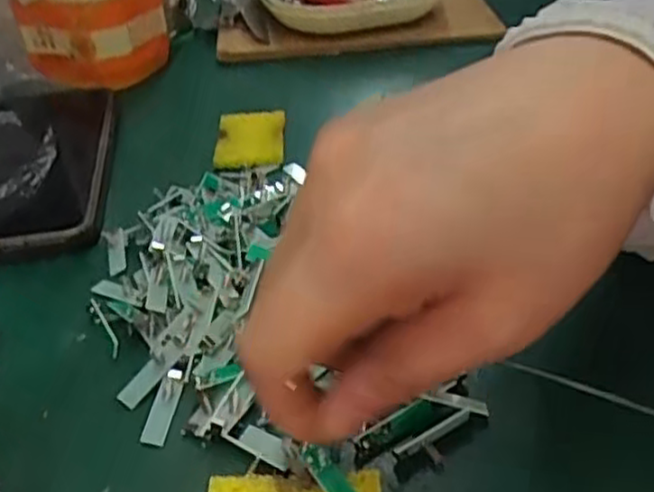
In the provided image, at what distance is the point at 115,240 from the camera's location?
34.8 centimetres

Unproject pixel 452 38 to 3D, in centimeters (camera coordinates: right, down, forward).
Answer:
(9.1, -15.1, 52.4)

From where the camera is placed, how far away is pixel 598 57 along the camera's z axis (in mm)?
175

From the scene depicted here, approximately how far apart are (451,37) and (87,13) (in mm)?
249

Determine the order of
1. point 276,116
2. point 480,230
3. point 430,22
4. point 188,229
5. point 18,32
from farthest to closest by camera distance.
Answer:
point 430,22
point 18,32
point 276,116
point 188,229
point 480,230

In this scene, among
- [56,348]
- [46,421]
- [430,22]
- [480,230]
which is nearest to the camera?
[480,230]

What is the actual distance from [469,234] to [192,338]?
153 mm

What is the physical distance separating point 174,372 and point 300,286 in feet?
0.43

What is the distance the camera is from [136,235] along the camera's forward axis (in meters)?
0.35

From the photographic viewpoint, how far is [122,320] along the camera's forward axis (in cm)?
30.2

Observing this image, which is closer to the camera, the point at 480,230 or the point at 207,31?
the point at 480,230

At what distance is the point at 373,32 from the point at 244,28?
0.10 meters

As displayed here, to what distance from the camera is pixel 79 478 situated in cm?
24.9

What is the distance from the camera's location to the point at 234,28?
1.786 feet

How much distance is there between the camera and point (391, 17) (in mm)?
531

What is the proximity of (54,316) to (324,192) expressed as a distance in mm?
194

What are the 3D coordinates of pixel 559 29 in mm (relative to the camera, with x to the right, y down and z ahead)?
(60, -56, 185)

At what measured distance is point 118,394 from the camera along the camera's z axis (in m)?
0.27

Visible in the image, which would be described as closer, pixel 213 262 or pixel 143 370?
pixel 143 370

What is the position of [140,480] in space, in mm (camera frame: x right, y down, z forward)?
(-64, 80, 247)

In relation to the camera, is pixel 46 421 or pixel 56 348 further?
pixel 56 348

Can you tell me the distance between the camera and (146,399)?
0.27 metres

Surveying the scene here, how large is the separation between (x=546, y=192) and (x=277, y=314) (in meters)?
0.07
